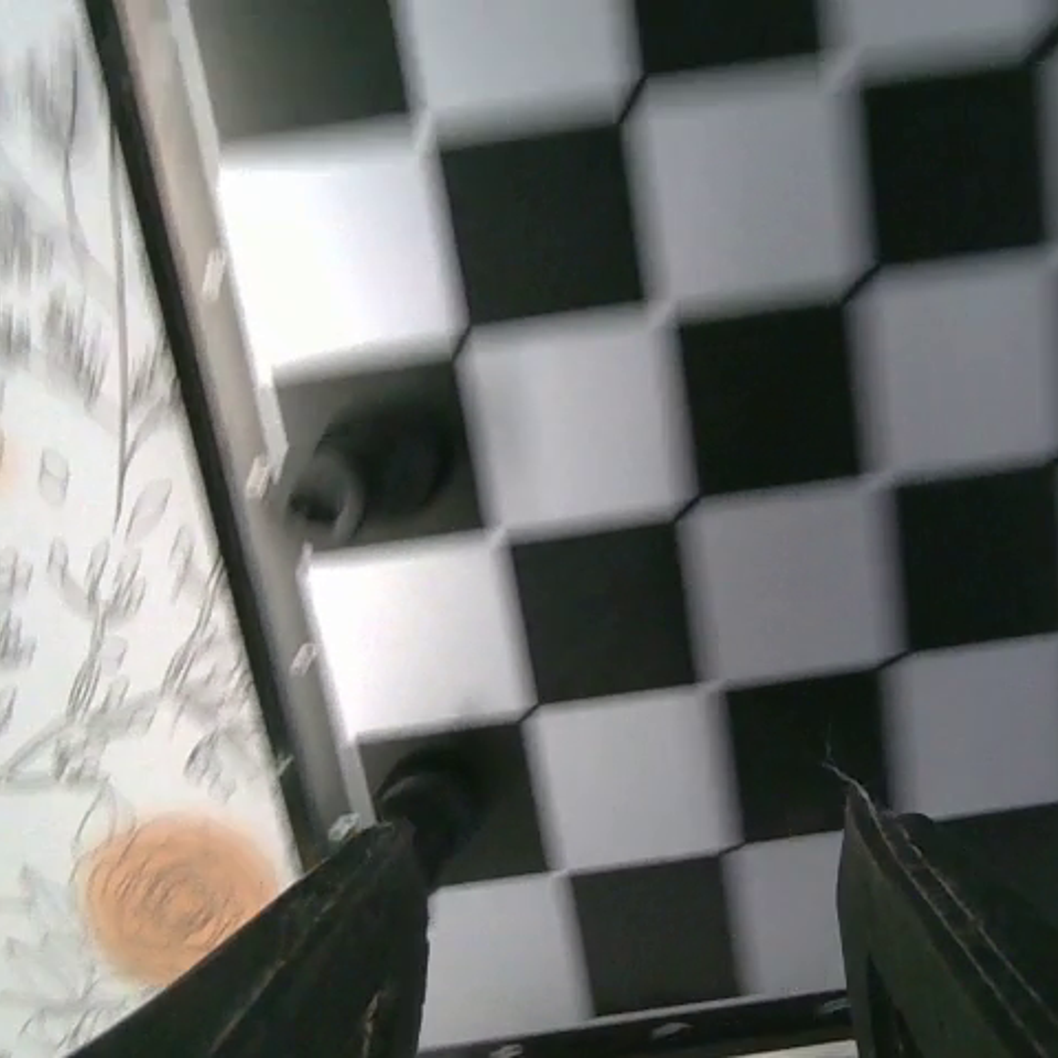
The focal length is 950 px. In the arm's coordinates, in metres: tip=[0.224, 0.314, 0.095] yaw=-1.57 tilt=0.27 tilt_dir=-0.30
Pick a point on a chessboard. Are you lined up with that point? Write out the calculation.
Chessboard: at (984, 329)
Spot straight below the gripper: (626, 666)
Error right in the picture ≈ 0.057 m
Error up in the picture ≈ 0.056 m
Picture right, in the arm's axes = (cos(yaw), sin(yaw)) = (cos(-1.57), sin(-1.57)) = (0.001, -1.000)
Picture up, in the arm's axes = (-sin(yaw), cos(yaw)) = (1.000, 0.001)
Move = error right * picture right + error up * picture up = 0.057 * (0.001, -1.000) + 0.056 * (1.000, 0.001) = (0.056, -0.057) m
Target = tip + move = (0.224, 0.314) + (0.056, -0.057) = (0.280, 0.257) m
Distance to move = sqrt(0.056^2 + (-0.057)^2) = 0.080 m
Lined up (within 0.02 m)? 0.080 >= 0.02, so no
